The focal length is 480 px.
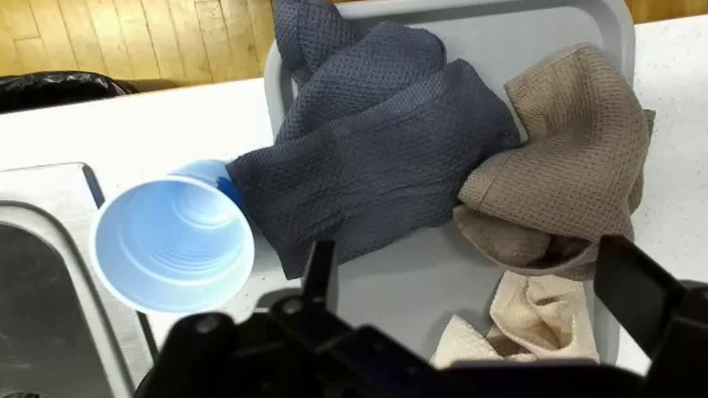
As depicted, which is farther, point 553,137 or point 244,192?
point 553,137

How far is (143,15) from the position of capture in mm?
1187

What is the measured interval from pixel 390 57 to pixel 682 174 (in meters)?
0.319

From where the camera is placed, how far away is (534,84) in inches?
15.85

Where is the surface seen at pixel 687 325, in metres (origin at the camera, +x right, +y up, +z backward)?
(0.066, -0.025, -0.092)

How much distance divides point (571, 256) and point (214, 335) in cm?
35.5

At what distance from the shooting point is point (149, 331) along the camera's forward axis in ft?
1.435

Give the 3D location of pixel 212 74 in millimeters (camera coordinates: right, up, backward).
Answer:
(-357, 317, -1243)

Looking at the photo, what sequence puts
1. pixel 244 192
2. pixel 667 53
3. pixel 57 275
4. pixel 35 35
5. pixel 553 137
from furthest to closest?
1. pixel 35 35
2. pixel 57 275
3. pixel 667 53
4. pixel 553 137
5. pixel 244 192

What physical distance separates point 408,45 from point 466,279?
0.740 ft

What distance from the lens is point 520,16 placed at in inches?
15.41

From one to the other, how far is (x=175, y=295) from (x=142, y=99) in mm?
159

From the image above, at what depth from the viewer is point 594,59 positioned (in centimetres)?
37.1

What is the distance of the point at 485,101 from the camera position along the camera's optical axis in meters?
0.375

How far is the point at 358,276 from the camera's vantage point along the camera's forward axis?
17.38 inches

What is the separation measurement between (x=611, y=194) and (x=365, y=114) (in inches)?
7.33

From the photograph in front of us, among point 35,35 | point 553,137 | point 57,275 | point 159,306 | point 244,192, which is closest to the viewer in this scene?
point 159,306

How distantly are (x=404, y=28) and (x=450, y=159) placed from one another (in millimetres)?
103

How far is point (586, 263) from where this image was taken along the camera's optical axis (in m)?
0.393

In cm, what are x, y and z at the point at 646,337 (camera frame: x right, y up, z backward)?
(7.9, -3.7, -12.6)

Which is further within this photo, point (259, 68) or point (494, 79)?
point (259, 68)

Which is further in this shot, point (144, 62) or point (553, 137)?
point (144, 62)

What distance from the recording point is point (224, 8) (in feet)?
3.937
